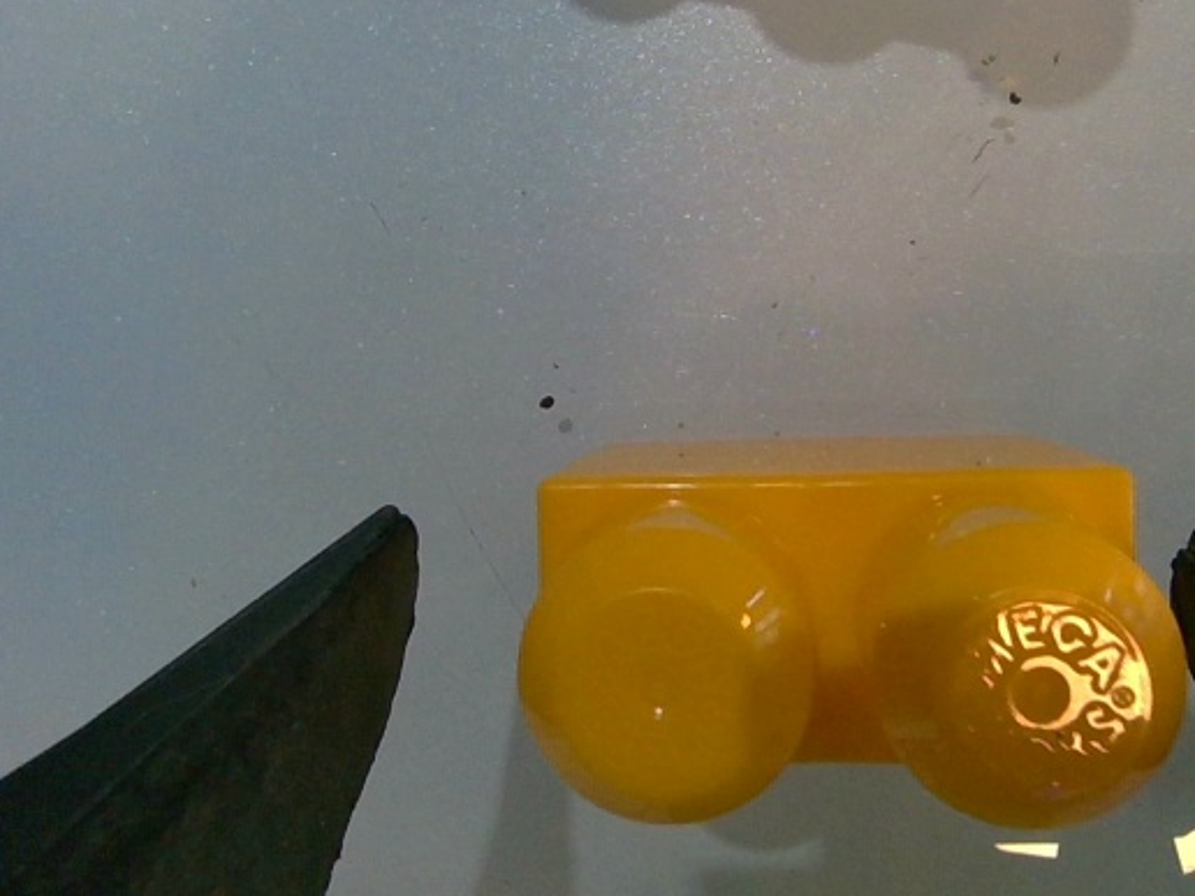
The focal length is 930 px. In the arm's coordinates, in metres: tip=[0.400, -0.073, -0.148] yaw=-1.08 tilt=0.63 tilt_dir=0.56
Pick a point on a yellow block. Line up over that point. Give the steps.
Yellow block: pixel (832, 623)
Where the gripper would land: (787, 547)
Gap right in the picture ~ 0.003 m
Gap up in the picture ~ -0.006 m
Picture right, in the arm's axes = (cos(yaw), sin(yaw)) = (cos(-1.08), sin(-1.08)) = (0.471, -0.882)
Picture up, in the arm's axes = (-sin(yaw), cos(yaw)) = (0.882, 0.471)
Move = gap right * picture right + gap up * picture up = 0.003 * (0.471, -0.882) + (-0.006) * (0.882, 0.471) = (-0.004, -0.005) m
Goal = tip + move = (0.400, -0.073) + (-0.004, -0.005) = (0.396, -0.078) m
Distance to move = sqrt((-0.004)**2 + (-0.005)**2) = 0.006 m
Lined up before the move (within 0.02 m)? 0.006 < 0.02, so yes
